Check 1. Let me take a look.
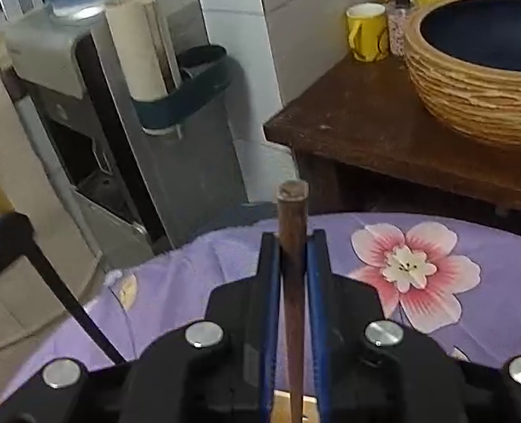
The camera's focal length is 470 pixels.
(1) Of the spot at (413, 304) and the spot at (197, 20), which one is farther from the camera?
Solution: The spot at (197, 20).
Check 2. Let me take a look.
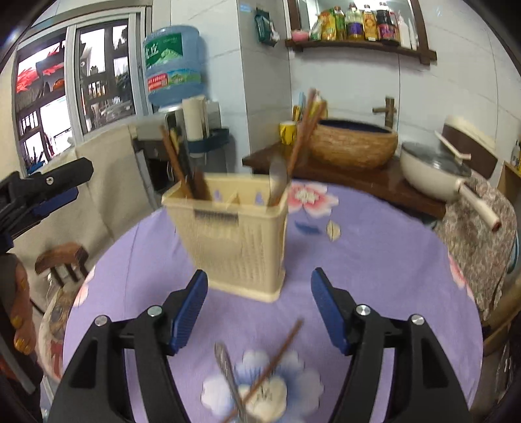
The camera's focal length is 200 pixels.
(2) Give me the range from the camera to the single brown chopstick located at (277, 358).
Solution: 7.8 in.
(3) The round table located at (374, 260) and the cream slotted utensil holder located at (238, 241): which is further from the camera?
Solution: The round table.
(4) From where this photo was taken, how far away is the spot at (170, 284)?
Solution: 11.8 in.
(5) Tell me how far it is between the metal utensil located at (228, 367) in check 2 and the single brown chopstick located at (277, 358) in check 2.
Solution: 2.4 in.
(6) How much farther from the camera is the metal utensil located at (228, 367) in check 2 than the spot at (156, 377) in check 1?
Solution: 4.6 in.
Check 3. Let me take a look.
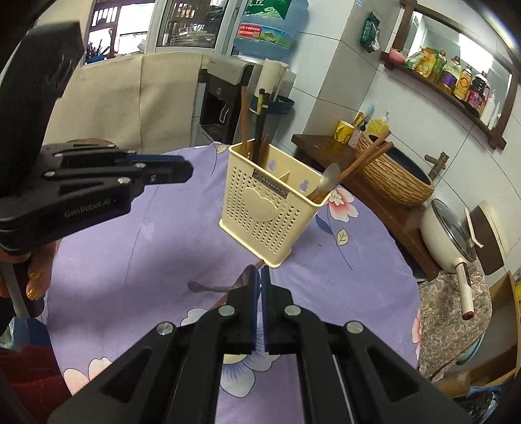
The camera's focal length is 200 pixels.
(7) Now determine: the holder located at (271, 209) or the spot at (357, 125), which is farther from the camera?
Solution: The spot at (357, 125).
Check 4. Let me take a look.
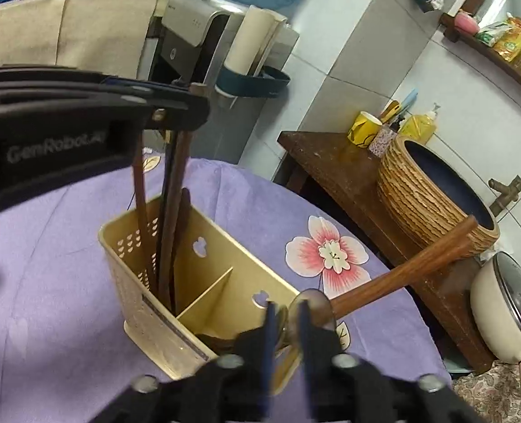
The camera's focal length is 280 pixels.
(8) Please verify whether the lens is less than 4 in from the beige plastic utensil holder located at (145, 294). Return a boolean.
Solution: False
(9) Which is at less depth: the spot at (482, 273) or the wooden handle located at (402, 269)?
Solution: The wooden handle located at (402, 269).
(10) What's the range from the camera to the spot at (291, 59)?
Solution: 28.7 in.
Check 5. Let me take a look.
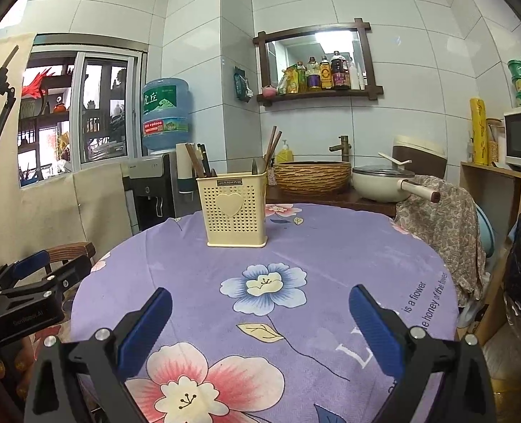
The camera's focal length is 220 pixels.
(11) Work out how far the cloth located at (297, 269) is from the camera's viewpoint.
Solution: 14.3 in.
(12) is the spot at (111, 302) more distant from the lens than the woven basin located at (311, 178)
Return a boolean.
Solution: False
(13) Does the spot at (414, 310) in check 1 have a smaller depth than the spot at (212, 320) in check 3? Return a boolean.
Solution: False
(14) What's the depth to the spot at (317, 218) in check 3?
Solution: 17.4 in.
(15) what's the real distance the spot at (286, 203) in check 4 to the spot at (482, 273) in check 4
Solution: 18.7 in.
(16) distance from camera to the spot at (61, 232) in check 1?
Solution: 44.6 in.
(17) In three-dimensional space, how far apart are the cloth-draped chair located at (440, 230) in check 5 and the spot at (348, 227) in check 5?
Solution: 19.4 in.
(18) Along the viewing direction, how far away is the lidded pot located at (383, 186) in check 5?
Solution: 28.8 in.
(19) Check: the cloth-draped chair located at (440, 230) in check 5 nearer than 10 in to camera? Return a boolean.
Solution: False
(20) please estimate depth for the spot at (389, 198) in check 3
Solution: 24.3 in.
